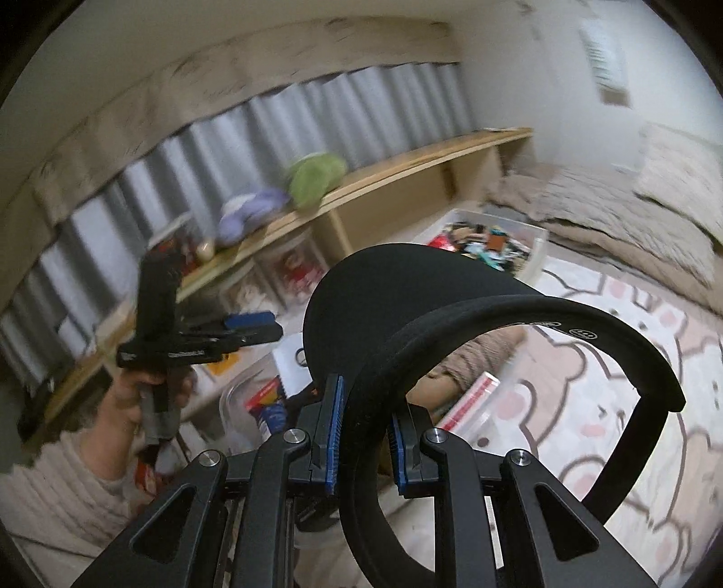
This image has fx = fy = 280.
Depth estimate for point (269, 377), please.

391 millimetres

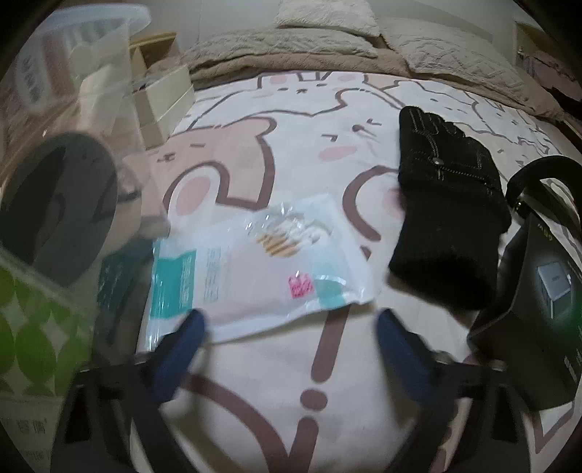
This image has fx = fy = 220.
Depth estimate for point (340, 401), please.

93 millimetres

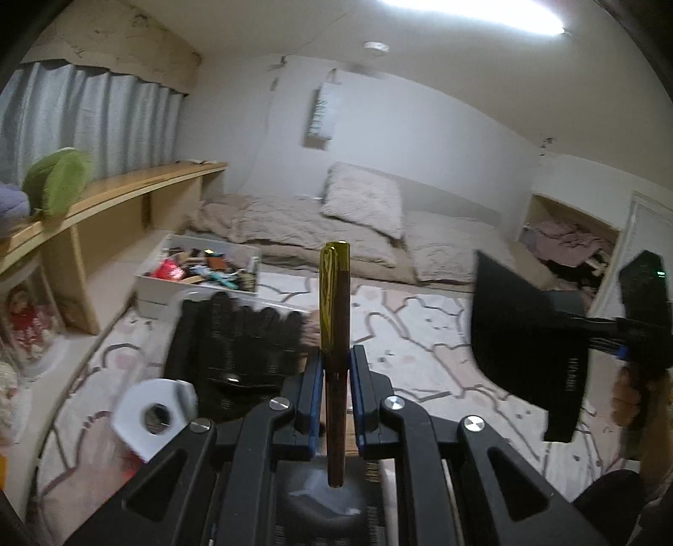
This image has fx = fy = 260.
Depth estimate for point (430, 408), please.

505 millimetres

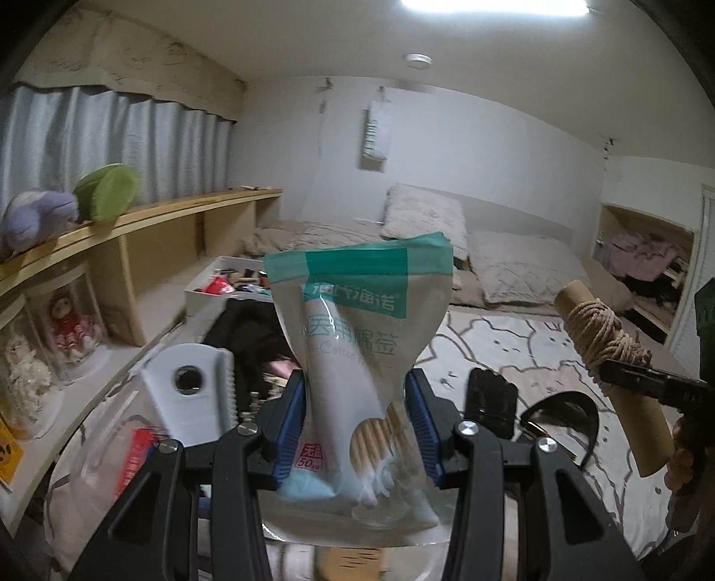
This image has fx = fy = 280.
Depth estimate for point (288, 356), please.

354 millimetres

